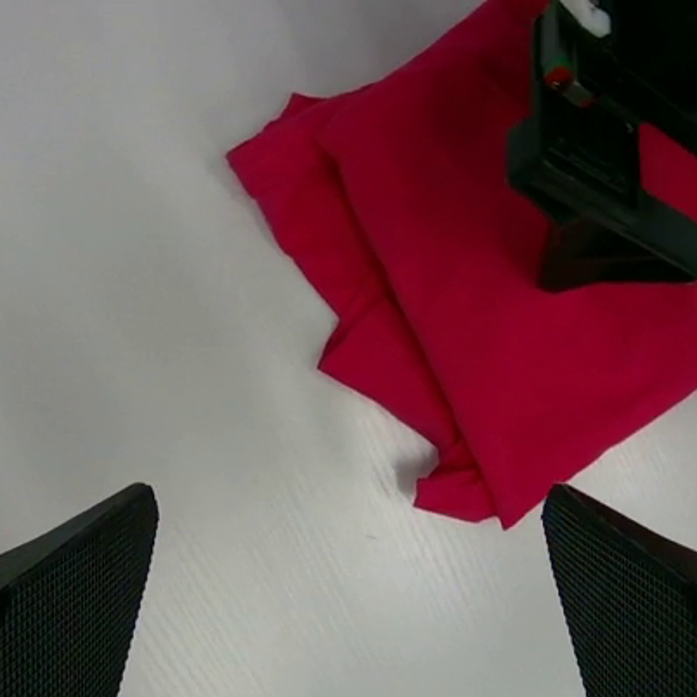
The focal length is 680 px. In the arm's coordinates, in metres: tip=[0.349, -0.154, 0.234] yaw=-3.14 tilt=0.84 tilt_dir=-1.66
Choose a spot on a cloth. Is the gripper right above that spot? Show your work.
Cloth: pixel (380, 189)
Spot straight below the gripper: (311, 438)
Offset right in the picture ≈ 0.031 m
Offset up in the picture ≈ 0.121 m
Picture right, in the arm's axes = (cos(yaw), sin(yaw)) = (cos(-3.14), sin(-3.14)) = (-1.000, -0.002)
Picture up, in the arm's axes = (-sin(yaw), cos(yaw)) = (0.002, -1.000)
Move = offset right × picture right + offset up × picture up = 0.031 × (-1.000, -0.002) + 0.121 × (0.002, -1.000) = (-0.031, -0.121) m
Goal = tip + move = (0.349, -0.154) + (-0.031, -0.121) = (0.318, -0.275) m
Length of the move = √((-0.031)² + (-0.121)²) = 0.125 m
Lined up (within 0.02 m)? 0.125 ≥ 0.02, so no
